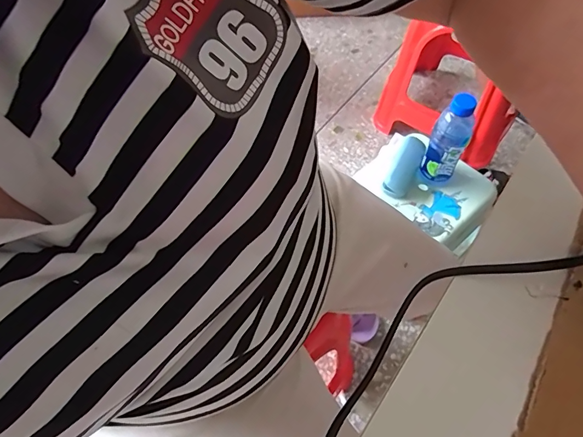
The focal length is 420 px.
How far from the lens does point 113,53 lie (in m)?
0.15

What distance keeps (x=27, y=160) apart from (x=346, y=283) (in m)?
0.45

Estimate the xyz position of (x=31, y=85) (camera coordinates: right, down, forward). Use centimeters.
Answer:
(-9.1, -4.7, 14.8)

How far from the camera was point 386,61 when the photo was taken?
1.59m

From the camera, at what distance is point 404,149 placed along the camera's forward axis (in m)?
0.92

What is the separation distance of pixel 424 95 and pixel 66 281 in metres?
1.49

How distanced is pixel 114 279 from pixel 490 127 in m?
1.25

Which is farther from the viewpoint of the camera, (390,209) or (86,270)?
(390,209)

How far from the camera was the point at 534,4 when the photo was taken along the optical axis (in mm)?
193

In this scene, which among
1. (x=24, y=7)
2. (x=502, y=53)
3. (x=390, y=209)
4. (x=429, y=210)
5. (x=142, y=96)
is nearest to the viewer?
(x=24, y=7)

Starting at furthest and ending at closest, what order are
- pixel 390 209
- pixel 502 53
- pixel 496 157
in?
1. pixel 496 157
2. pixel 390 209
3. pixel 502 53

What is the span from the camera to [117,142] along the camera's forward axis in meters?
0.16

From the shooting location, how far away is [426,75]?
4.948ft

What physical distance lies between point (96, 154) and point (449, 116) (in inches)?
28.39

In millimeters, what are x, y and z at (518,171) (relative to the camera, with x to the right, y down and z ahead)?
(684, -142, 1271)

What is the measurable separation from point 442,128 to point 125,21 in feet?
2.37

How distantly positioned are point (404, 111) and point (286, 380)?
1.04 metres

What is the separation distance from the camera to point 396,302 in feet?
1.80

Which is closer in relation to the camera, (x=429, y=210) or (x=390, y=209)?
(x=390, y=209)

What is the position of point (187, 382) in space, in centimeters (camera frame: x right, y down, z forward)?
(-6.5, 10.2, 26.1)

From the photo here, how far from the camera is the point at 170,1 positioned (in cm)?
15.4

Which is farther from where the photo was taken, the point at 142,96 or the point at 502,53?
the point at 502,53

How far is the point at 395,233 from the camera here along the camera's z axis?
55.4 cm
